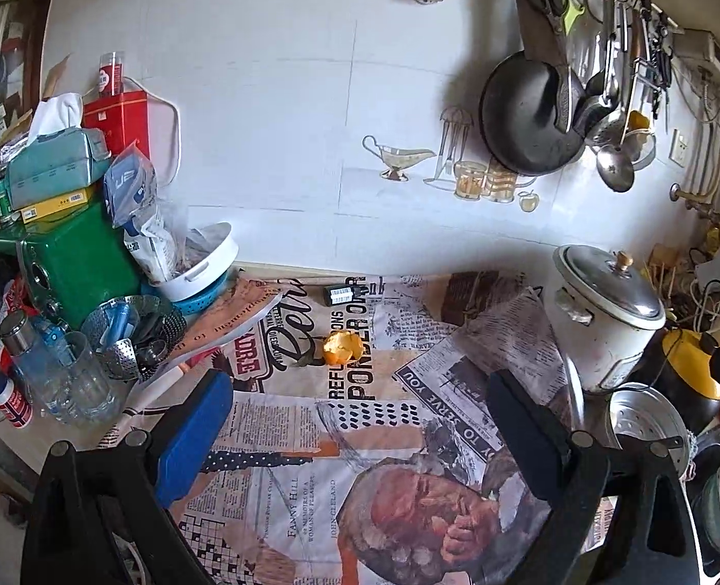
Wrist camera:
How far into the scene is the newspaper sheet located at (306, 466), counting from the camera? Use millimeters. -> 345 mm or so.
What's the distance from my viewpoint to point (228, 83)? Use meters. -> Depth: 0.430 m.
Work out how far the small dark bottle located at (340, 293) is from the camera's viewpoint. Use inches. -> It's about 23.4 in away.
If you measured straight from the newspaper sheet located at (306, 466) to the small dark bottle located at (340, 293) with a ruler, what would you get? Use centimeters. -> Roughly 33.1 cm in a straight line.
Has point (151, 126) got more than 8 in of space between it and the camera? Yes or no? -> yes
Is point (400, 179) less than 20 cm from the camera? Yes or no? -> no
